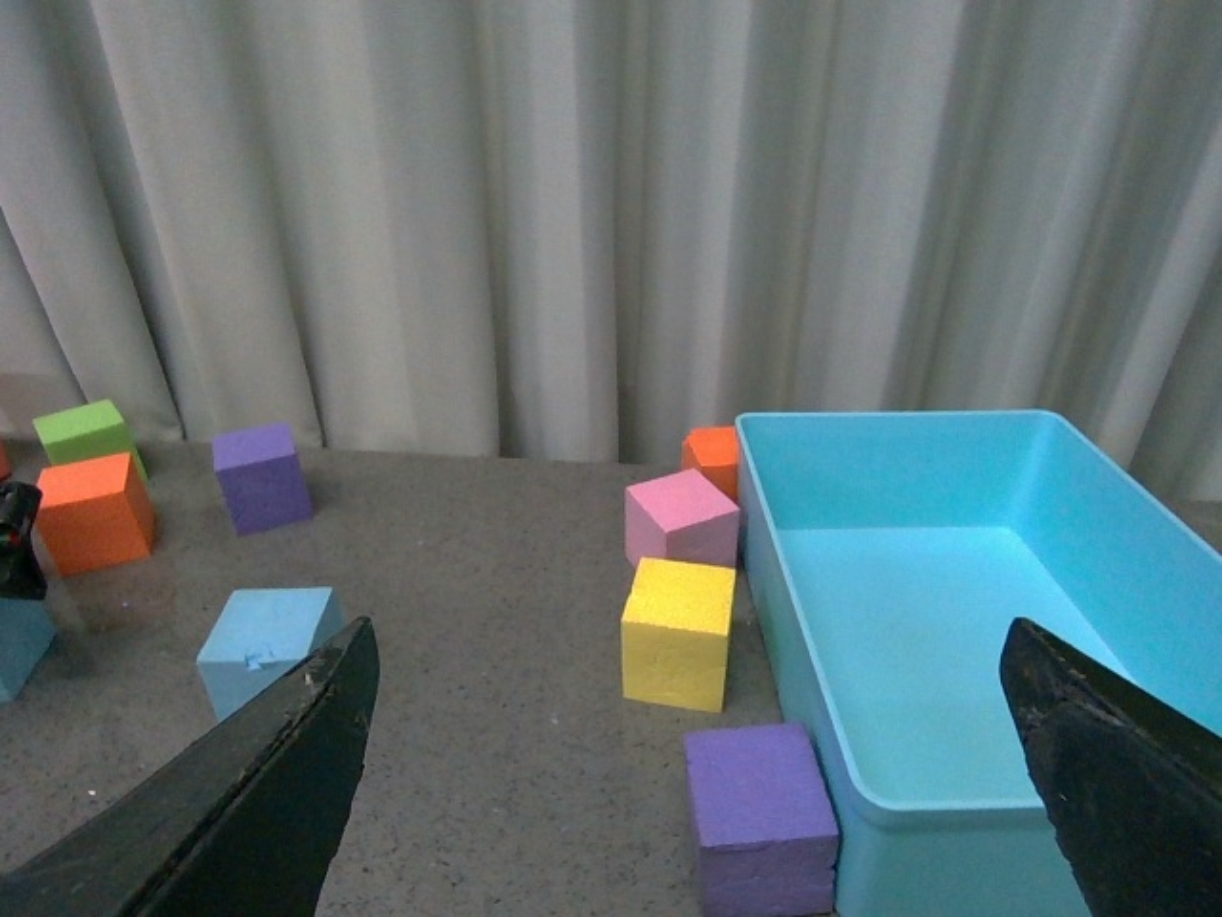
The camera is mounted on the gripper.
### From this photo, how wide is the yellow cube at (676, 612)?
Roughly 60 mm.

### Quick one: depth of the blue block at (270, 629)?
Roughly 417 mm.

